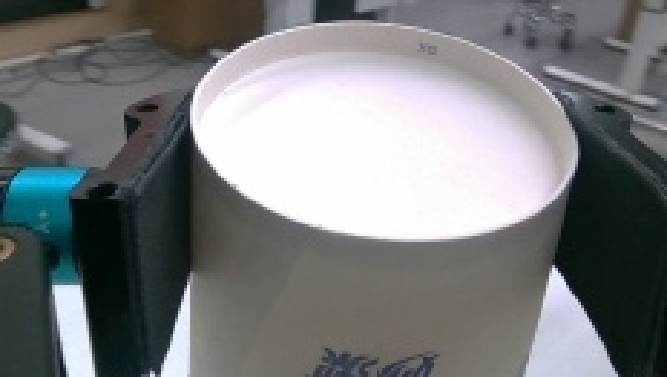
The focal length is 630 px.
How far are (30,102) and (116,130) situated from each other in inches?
15.70

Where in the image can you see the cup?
(380, 260)

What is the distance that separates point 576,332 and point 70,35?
2668 millimetres

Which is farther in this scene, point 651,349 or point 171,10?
point 171,10

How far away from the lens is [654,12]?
8.236 ft

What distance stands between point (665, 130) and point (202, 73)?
1.81m

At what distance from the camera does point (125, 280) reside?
0.250 ft

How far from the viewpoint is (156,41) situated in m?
2.79

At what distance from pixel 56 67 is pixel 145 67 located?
35.3 cm

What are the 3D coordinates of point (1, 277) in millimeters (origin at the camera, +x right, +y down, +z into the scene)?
(-34, 9, 63)

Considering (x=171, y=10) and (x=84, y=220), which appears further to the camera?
(x=171, y=10)

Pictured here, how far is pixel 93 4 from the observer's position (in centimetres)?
270.7

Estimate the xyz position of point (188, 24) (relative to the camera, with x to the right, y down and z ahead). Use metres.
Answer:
(-0.619, -0.698, 2.587)

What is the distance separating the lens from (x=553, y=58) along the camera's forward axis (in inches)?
122.02

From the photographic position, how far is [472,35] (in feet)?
10.80

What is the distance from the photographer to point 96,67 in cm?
250.0

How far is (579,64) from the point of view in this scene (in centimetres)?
304.1
